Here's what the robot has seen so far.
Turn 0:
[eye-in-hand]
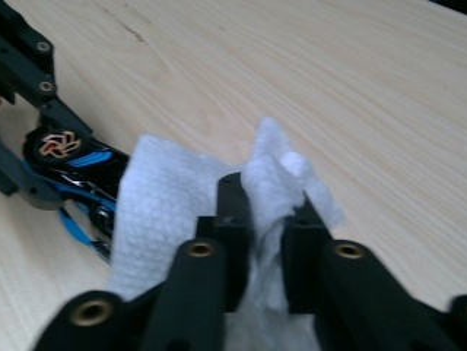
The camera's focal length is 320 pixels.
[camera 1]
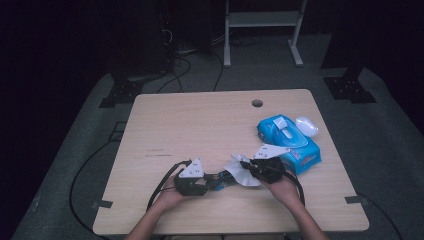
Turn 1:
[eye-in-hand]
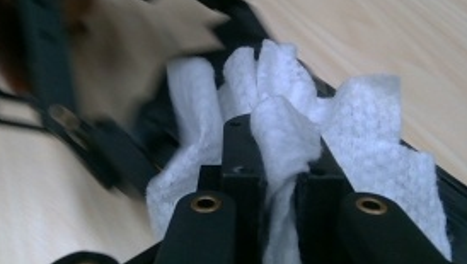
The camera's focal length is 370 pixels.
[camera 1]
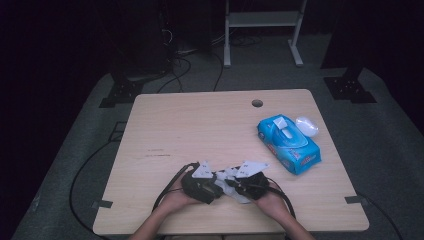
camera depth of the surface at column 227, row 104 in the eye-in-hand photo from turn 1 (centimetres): 10.5
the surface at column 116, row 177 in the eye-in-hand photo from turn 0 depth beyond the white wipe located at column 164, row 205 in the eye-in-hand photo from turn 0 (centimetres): 4.0
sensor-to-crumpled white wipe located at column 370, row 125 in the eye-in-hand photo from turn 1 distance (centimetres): 9.3
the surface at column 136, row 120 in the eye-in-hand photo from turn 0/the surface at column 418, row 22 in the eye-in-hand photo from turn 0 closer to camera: surface at column 136, row 120 in the eye-in-hand photo from turn 0
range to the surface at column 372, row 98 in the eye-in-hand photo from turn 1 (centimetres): 9.2
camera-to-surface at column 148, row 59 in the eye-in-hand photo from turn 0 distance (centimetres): 29.6
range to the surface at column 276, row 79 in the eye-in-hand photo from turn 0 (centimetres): 28.5
